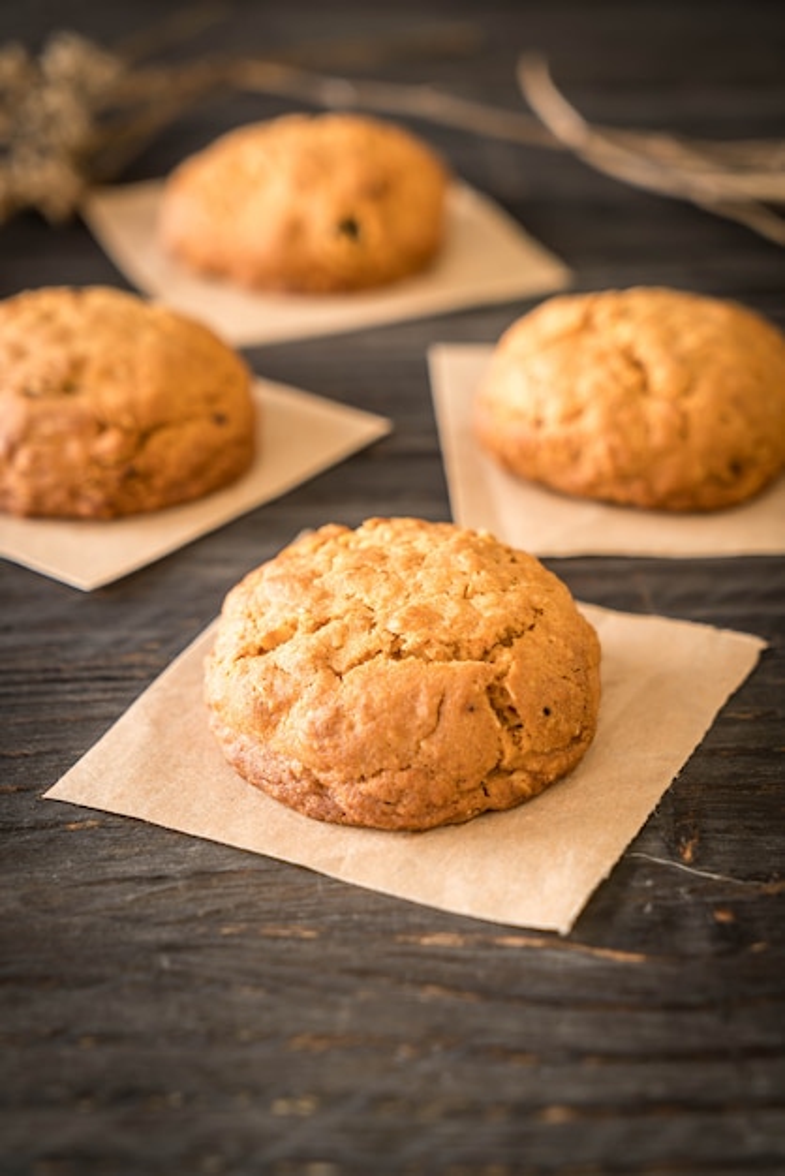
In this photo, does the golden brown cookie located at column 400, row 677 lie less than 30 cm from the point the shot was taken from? no
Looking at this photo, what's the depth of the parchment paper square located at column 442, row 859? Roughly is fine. 39 cm
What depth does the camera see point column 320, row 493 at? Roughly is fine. 52 cm
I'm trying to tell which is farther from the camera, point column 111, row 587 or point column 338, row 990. point column 111, row 587
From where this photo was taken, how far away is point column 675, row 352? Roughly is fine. 51 cm
